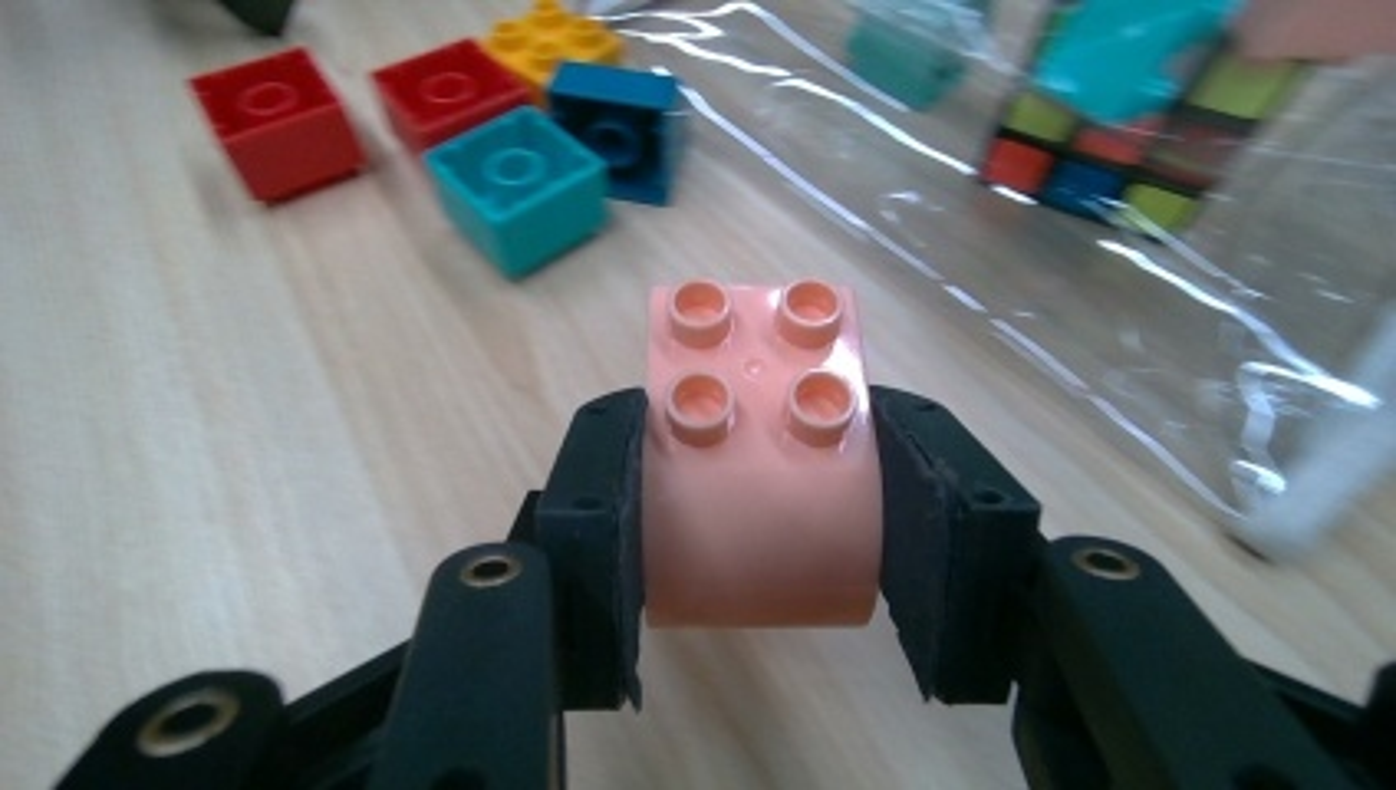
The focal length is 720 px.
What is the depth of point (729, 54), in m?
0.239
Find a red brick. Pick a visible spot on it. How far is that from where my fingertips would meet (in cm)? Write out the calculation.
Where the fingertips would meet: pixel (753, 437), depth ≈ 11.2 cm
Red brick: pixel (278, 116), depth ≈ 18.4 cm
Forward = object depth - fingertip depth = 18.4 - 11.2 = 7.2 cm
Right of the fingertips ≈ -11.7 cm
Down from the fingertips ≈ -7.9 cm
Total distance = sqrt(forward^2 + right^2 + down^2) = sqrt(7.2^2 + (-11.7)^2 + (-7.9)^2) = 15.8 cm
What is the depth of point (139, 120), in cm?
21.2
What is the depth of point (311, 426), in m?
0.157
